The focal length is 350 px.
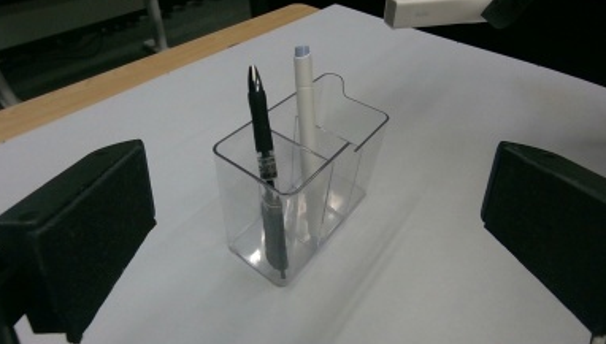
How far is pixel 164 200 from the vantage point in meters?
0.303

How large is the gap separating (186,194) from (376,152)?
17.2cm

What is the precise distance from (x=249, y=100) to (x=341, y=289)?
150mm

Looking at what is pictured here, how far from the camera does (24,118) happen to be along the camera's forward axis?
402mm

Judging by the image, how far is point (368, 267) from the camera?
269 millimetres

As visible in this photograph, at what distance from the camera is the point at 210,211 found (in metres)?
0.297

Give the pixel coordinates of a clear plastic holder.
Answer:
(299, 186)

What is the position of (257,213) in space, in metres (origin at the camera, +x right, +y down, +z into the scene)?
(-0.027, 0.025, 0.207)

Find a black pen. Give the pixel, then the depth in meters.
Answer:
[264,148], 0.222 meters

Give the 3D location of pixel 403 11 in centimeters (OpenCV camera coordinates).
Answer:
(7.2, -11.4, 24.5)

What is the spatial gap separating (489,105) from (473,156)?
11.4 cm

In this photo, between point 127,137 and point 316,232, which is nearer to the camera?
point 316,232

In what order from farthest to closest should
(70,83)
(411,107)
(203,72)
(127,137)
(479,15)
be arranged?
(70,83)
(203,72)
(411,107)
(127,137)
(479,15)

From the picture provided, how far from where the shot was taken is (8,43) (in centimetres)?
133.9

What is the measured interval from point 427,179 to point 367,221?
0.086 metres

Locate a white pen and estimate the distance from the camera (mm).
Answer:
(305,108), 250 mm

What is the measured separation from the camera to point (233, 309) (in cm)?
23.7

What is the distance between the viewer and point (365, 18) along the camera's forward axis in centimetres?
63.8

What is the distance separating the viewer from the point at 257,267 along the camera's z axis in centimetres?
25.3

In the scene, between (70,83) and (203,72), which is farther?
(70,83)
